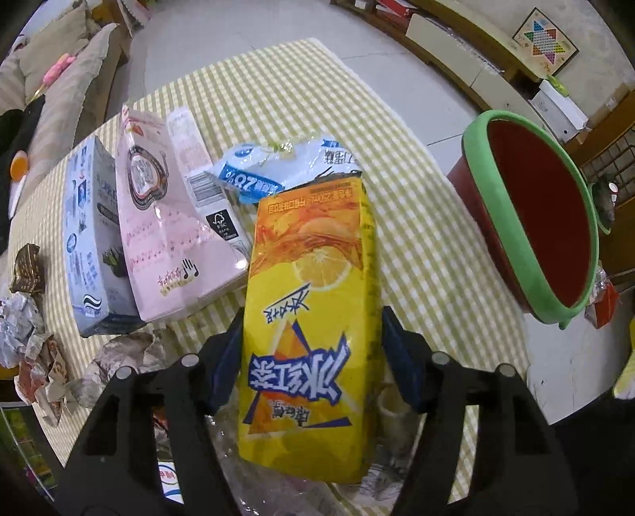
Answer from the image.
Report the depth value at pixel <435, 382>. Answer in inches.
2.6 in

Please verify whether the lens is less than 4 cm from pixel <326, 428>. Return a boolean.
false

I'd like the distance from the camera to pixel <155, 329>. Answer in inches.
4.8 in

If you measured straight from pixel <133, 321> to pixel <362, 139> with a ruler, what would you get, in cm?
20.2 cm

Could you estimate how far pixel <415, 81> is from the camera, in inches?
33.7 in

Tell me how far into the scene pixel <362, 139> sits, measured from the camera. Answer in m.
0.175 m

